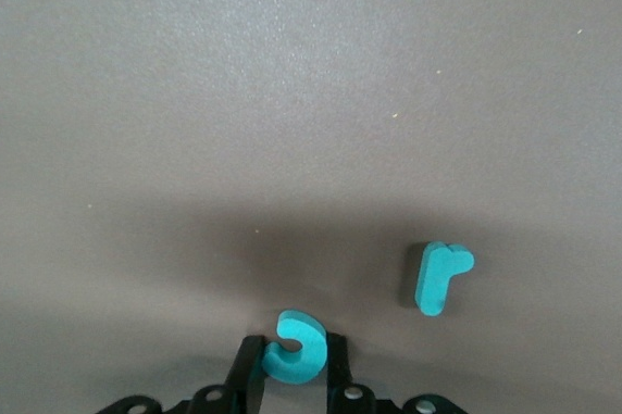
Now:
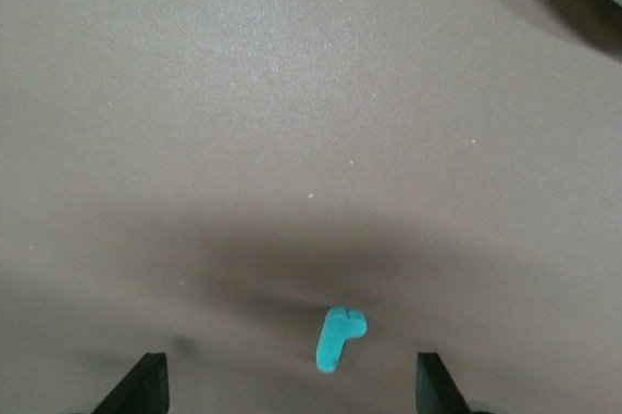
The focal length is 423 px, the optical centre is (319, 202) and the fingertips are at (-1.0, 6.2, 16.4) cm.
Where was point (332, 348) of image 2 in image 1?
[437, 287]
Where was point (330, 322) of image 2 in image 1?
[432, 257]
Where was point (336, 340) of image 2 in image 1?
[440, 277]
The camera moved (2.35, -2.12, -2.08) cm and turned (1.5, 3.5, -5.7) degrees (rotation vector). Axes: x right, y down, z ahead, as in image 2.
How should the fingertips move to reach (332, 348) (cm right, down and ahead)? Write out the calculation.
Match in image 1: (437, 287)
Lens distortion: small
With the camera's turn undone = (437, 287) rotated by (-1.5, -3.5, 5.7) degrees = (401, 307)
Disparity in x = 401 - 332 = 69 px
Pixels from centre = 401 - 319 = 82 px
Depth = (focal length · move right - pixels from centre · move ahead) / disparity = (423 · 2.35 - 82 · (-2.08)) / 69 = (994.05 - (-170.56)) / 69 = 1164.61 / 69 = 16.9 cm
Right of the camera = (x - centre x) · depth / focal length = (332 - 319) · 16.9 / 423 = 0.5 cm
Down from the camera = (y - centre y) · depth / focal length = (348 - 202) · 16.9 / 423 = 5.8 cm
From the fingertips = (right, down, depth) - fingertips = (0.5, 5.8, 16.9) - (-1.0, 6.2, 16.4) = (1.5, -0.4, 0.5) cm
Would closing now pinch that exact spot? yes
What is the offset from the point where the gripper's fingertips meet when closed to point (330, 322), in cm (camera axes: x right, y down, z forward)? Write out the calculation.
Match in image 1: (432, 257)
Lens distortion: small
With the camera's turn undone = (432, 257) rotated by (-1.5, -3.5, 5.7) degrees = (399, 277)
Disparity in x = 399 - 330 = 69 px
Pixels from centre = 399 - 319 = 80 px
Depth = (focal length · move right - pixels from centre · move ahead) / disparity = (423 · 2.35 - 80 · (-2.08)) / 69 = (994.05 - (-166.4)) / 69 = 1160.45 / 69 = 16.8 cm
Right of the camera = (x - centre x) · depth / focal length = (330 - 319) · 16.8 / 423 = 0.4 cm
Down from the camera = (y - centre y) · depth / focal length = (322 - 202) · 16.8 / 423 = 4.8 cm
From the fingertips = (right, down, depth) - fingertips = (0.4, 4.8, 16.8) - (-1.0, 6.2, 16.4) = (1.4, -1.4, 0.4) cm
Would closing now pinch that exact spot? maybe
